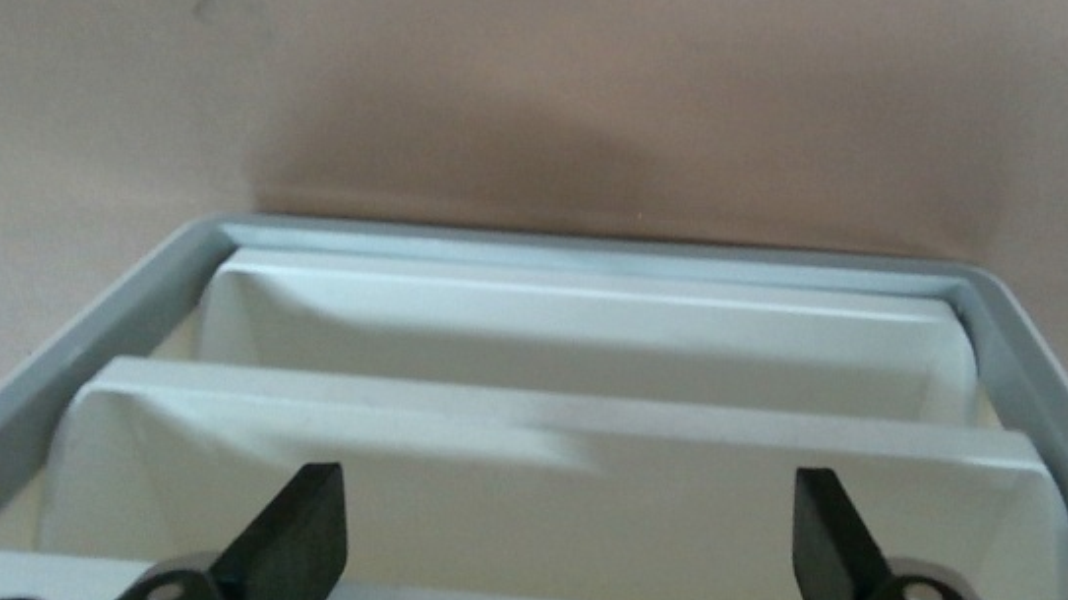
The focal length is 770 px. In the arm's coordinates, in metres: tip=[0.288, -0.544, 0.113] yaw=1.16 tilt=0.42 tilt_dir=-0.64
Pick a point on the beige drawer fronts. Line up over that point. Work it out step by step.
Beige drawer fronts: pixel (555, 429)
Going straight down, the gripper lands at: (591, 395)
Error right in the image: about -0.009 m
Error up in the image: about -0.005 m
Image right, in the arm's axes = (cos(yaw), sin(yaw)) = (cos(1.16), sin(1.16)) = (0.399, 0.917)
Image up, in the arm's axes = (-sin(yaw), cos(yaw)) = (-0.917, 0.399)
Move = error right * image right + error up * image up = -0.009 * (0.399, 0.917) + (-0.005) * (-0.917, 0.399) = (0.001, -0.010) m
New position = tip + move = (0.288, -0.544) + (0.001, -0.010) = (0.289, -0.554) m
Length of the move = sqrt(0.001^2 + (-0.010)^2) = 0.010 m
Lined up already (within 0.02 m)? 0.010 < 0.02, so yes
